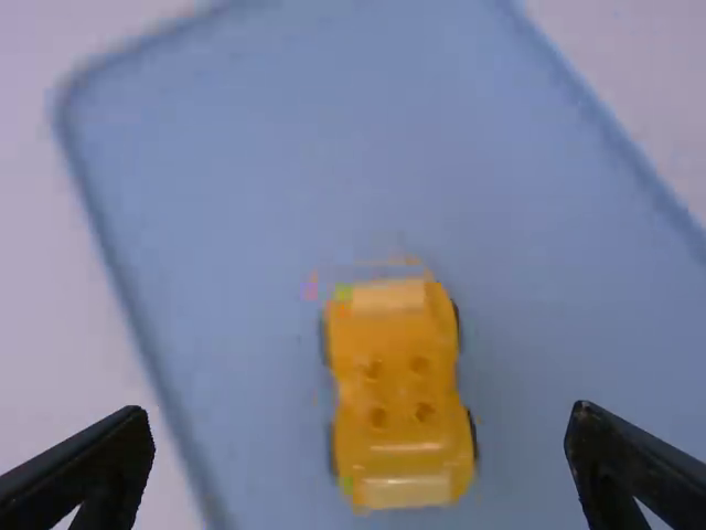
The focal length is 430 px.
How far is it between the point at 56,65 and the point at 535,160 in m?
0.293

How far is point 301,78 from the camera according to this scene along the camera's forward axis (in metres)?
0.249

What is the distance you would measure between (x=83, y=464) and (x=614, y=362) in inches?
8.30

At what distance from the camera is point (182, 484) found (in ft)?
0.676

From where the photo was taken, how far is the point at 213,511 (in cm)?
20.2

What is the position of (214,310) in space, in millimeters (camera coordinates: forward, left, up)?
(220, 71, -21)

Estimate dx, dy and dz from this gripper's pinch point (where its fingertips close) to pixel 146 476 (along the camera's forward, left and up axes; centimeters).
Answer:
(0.0, 4.7, -1.1)

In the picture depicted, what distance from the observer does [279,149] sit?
9.43 inches

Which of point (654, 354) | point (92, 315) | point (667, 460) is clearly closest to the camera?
point (667, 460)

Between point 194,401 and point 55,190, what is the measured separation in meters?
0.150

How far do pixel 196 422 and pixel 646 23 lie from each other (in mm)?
325

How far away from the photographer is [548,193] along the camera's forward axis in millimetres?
222

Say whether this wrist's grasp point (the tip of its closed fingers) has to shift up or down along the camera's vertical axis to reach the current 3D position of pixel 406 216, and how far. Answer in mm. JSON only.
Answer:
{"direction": "up", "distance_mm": 62}

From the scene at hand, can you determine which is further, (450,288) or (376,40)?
(376,40)

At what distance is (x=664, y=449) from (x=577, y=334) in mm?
146

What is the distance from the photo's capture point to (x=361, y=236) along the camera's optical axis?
224 millimetres

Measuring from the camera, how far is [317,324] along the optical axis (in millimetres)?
215

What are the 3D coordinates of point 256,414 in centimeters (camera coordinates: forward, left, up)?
(20.6, 4.7, -6.9)

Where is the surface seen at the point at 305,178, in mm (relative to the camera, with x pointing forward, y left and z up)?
(234, 27, 50)

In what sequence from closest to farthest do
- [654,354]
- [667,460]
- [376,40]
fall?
1. [667,460]
2. [654,354]
3. [376,40]

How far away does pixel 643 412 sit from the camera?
194 mm

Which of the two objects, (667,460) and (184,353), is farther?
(184,353)

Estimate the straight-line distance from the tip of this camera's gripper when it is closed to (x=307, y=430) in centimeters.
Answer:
11.7

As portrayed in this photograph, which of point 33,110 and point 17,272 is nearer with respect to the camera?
point 17,272

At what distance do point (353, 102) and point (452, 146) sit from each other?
0.061 meters

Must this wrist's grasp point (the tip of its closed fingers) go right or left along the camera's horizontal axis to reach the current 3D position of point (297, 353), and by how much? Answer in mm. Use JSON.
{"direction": "left", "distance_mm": 29}

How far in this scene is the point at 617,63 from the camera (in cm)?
23.7
